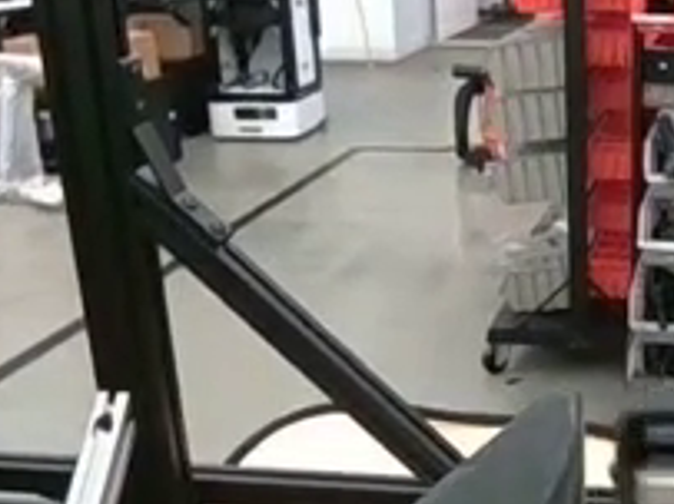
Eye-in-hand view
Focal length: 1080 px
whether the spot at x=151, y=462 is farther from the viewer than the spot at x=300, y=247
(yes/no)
No

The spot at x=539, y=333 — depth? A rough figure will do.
2663 mm

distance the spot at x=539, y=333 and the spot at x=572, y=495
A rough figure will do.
2631 mm

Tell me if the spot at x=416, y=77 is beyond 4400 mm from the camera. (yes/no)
Yes

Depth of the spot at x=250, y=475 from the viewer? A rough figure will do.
718 mm

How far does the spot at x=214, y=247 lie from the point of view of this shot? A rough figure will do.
603 mm

